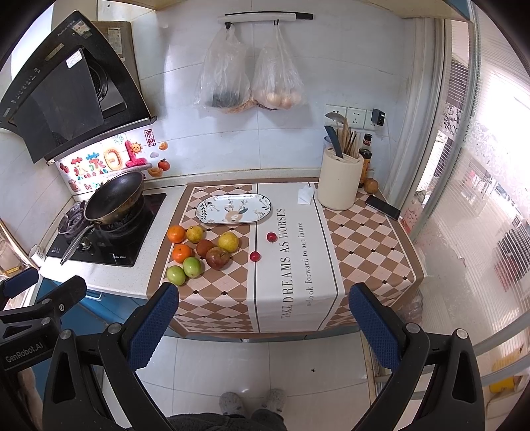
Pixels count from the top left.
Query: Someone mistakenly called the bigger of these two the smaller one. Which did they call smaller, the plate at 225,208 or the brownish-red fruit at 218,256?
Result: The plate.
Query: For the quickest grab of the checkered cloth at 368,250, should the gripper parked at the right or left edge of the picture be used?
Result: Right.
